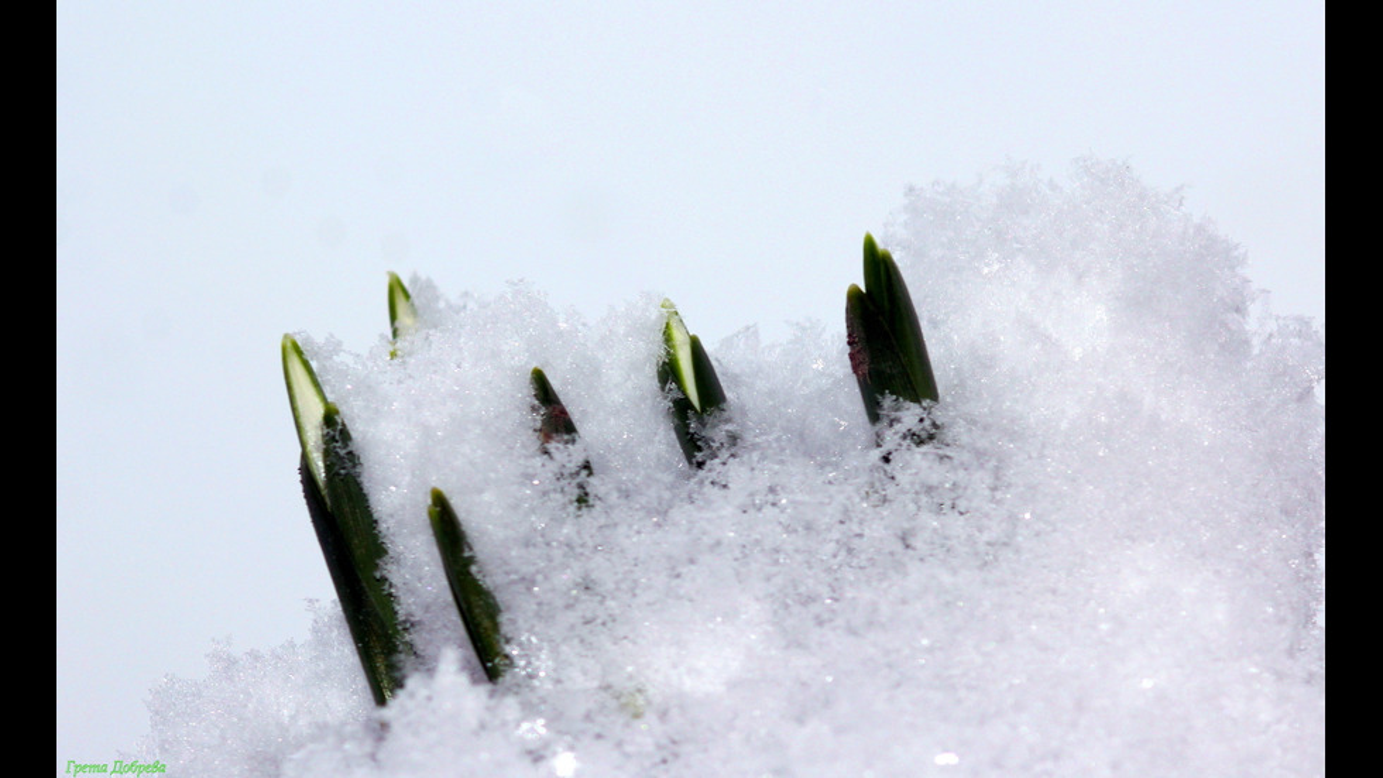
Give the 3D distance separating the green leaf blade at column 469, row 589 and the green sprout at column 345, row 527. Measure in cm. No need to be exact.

2 cm

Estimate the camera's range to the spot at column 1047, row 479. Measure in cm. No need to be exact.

18 cm

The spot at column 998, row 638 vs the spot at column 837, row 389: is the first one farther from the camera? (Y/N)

N

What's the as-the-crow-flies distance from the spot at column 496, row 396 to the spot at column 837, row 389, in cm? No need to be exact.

5 cm

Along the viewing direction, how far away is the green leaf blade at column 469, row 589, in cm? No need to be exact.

16 cm

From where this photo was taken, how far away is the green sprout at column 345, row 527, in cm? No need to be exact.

17 cm

